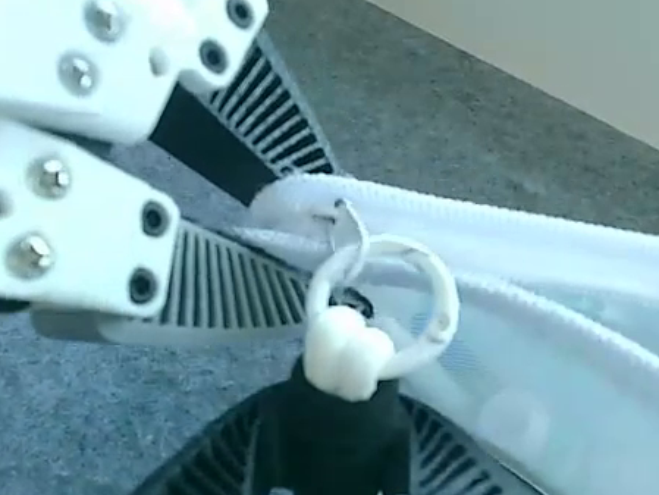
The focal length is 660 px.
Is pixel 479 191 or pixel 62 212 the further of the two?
pixel 479 191

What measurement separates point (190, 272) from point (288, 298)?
2.4cm

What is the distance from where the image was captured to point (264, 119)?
0.116 metres

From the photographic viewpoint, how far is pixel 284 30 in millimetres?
528

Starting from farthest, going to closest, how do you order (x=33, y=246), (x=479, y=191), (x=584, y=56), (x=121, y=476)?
(x=584, y=56) > (x=479, y=191) > (x=121, y=476) > (x=33, y=246)

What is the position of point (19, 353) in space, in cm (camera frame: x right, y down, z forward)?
(-13.5, 4.7, 30.0)

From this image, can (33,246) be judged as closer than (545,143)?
Yes

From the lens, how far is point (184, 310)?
10.3cm

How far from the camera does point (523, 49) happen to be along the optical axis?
0.524 m

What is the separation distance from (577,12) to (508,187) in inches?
6.18

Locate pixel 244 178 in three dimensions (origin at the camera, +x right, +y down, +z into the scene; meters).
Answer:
(-0.016, -0.013, 0.126)

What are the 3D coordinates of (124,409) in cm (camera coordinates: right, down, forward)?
(-8.7, 6.9, 28.8)

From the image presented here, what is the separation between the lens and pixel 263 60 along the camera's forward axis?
0.110 metres

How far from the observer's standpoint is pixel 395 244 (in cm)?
10.0

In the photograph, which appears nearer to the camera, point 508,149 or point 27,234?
point 27,234

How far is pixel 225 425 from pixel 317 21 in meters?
0.487

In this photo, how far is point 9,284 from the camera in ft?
0.251

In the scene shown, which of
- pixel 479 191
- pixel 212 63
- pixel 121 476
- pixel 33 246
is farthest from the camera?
pixel 479 191

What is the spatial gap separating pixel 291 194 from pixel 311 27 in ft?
1.464

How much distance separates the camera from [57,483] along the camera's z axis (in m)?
0.262

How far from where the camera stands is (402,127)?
460 mm

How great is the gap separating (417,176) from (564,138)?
130mm

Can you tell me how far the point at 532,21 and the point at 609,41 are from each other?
0.062 metres
